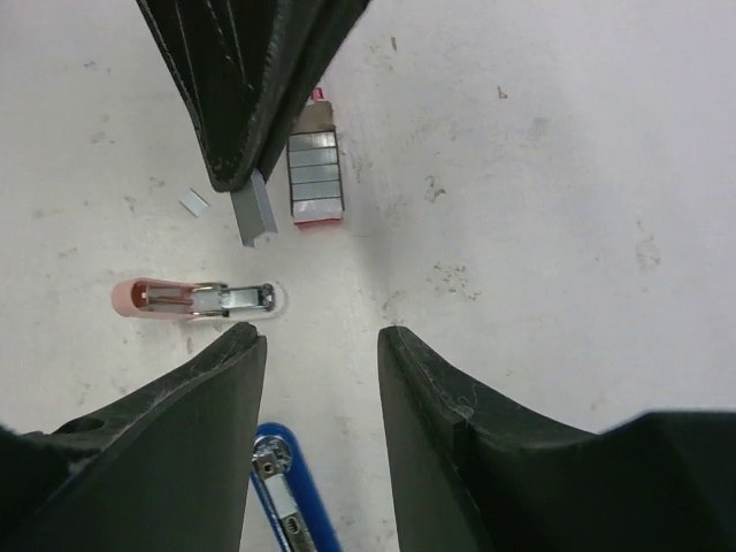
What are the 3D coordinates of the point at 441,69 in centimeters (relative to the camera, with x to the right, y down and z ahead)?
(5.6, -16.1, 39.3)

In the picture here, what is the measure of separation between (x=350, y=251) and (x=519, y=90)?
18.4cm

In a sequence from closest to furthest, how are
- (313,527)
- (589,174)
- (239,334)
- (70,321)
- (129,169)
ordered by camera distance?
(239,334), (313,527), (70,321), (129,169), (589,174)

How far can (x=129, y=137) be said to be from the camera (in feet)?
1.194

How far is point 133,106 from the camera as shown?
1.210 ft

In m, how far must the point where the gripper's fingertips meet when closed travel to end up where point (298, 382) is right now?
0.204

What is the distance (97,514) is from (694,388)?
1.337 feet

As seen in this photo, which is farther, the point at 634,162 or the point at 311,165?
the point at 634,162

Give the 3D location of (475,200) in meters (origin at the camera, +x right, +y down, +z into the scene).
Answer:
(0.079, -0.056, 0.376)

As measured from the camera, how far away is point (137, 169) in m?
0.360

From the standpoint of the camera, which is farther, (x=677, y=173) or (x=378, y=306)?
(x=677, y=173)

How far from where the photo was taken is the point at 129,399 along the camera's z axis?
3.34 inches

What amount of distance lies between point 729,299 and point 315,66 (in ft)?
1.179

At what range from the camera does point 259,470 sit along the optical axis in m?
0.301

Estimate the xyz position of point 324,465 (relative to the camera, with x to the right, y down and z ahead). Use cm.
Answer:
(-2.9, 12.7, 33.4)

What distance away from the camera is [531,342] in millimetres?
360

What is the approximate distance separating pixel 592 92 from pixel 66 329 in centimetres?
43.1

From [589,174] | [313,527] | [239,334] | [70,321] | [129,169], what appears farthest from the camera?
[589,174]

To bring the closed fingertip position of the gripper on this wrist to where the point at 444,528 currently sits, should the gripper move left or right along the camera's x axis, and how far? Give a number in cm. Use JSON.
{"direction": "right", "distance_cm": 2.6}

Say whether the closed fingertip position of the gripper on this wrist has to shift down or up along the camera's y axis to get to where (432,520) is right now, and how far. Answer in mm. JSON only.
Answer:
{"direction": "down", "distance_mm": 22}

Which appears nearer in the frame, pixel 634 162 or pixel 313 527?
pixel 313 527

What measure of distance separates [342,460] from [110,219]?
239 millimetres

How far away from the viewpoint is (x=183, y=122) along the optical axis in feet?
1.212

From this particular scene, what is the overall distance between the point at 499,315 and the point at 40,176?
1.159 feet

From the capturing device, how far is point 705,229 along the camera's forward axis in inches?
15.16

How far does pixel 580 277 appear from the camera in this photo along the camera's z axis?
0.371 m

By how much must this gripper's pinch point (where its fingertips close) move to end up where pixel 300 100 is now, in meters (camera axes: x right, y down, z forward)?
(-0.008, -0.078, 0.021)
